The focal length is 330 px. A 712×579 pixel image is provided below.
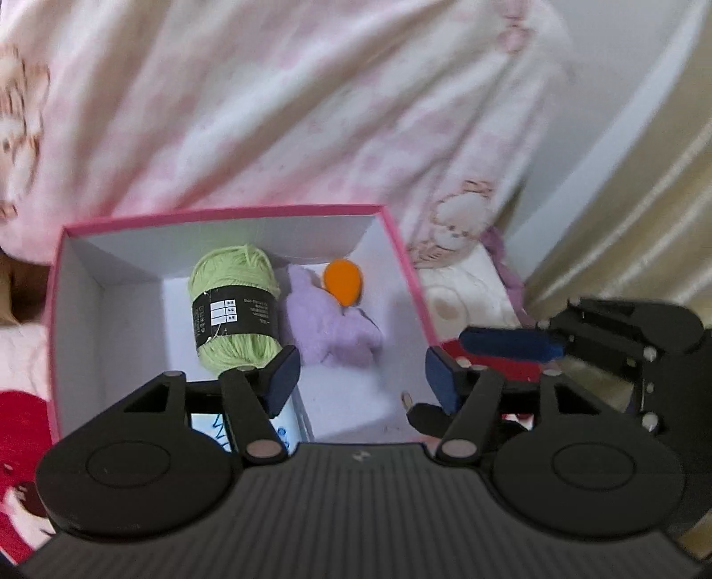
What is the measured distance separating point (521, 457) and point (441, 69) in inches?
11.35

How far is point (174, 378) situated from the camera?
85 millimetres

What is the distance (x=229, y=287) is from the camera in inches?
9.66

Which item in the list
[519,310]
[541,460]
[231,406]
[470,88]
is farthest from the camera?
[519,310]

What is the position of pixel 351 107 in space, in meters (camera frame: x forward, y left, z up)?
(0.250, 0.008, 0.149)

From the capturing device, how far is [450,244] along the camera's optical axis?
42.0cm

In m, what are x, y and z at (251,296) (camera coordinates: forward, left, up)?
(0.251, 0.086, -0.008)

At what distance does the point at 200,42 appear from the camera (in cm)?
16.7

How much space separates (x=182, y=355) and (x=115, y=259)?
0.348 feet

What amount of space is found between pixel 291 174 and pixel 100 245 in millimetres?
183

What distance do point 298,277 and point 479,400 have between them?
0.865 feet

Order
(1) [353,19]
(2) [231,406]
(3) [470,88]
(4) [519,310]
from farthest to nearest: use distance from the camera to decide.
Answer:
(4) [519,310] > (3) [470,88] > (1) [353,19] > (2) [231,406]

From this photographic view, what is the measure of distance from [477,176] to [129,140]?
34.9 centimetres

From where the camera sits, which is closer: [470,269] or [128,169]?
[128,169]

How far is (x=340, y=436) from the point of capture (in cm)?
30.4

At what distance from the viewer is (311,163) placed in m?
0.286

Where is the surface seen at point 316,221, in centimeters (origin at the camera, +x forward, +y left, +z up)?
(28.8, 4.0, 5.7)

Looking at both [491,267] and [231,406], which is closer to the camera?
[231,406]

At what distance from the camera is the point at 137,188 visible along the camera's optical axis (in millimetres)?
211

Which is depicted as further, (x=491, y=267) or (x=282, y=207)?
(x=491, y=267)

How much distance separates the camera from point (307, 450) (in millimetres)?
63

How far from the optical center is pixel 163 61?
0.518 ft

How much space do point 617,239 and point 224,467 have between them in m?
0.760
